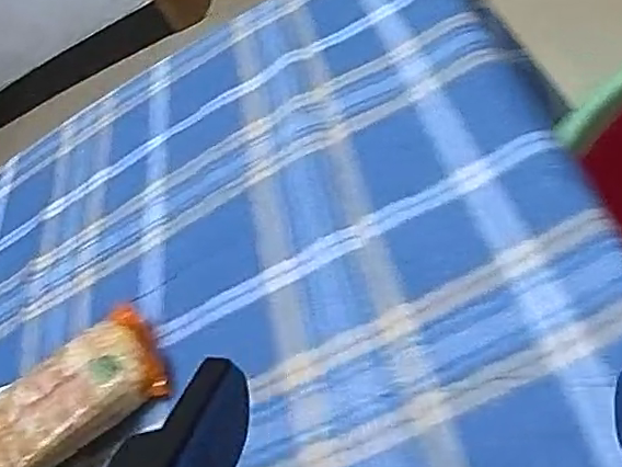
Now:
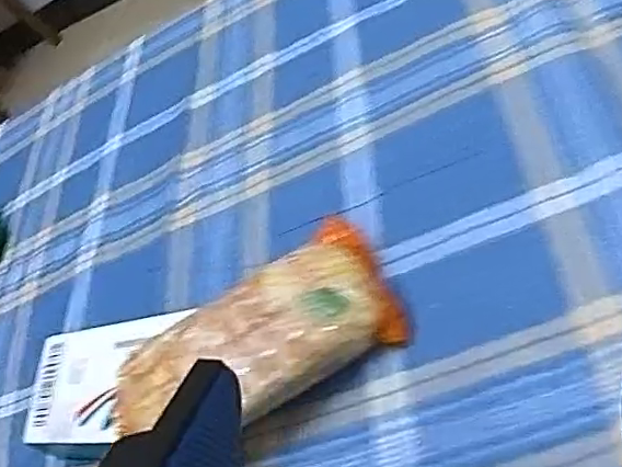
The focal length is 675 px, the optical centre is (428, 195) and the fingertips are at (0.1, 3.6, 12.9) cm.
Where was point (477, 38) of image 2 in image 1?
[248, 145]
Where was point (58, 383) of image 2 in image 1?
out of view
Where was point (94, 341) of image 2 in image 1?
out of view
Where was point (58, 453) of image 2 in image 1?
out of view
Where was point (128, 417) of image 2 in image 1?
out of view
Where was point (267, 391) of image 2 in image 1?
[65, 435]
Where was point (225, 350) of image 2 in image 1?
[36, 405]
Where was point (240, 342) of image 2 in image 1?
[48, 398]
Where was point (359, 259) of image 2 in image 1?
[134, 333]
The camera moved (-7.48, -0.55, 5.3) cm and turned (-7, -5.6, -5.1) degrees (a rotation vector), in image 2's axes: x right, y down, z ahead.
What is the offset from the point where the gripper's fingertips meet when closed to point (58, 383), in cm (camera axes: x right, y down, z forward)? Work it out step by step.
Same point in image 1: out of view, so can't triangulate
Depth by eye ~ 22.9 cm
Right of the camera ~ -14.6 cm
Down from the camera ~ 7.4 cm
From the fingertips = (right, down, depth) - fingertips = (-14.6, 7.4, 22.9) - (0.1, 3.6, 12.9) = (-14.7, 3.8, 10.0) cm
Between the fingers? no
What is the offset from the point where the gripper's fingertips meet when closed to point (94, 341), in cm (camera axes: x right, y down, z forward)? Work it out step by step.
Same point in image 1: out of view, so can't triangulate
Depth by eye ~ 23.4 cm
Right of the camera ~ -12.9 cm
Down from the camera ~ 5.7 cm
From the fingertips = (right, down, depth) - fingertips = (-12.9, 5.7, 23.4) - (0.1, 3.6, 12.9) = (-13.0, 2.1, 10.5) cm
Between the fingers? no
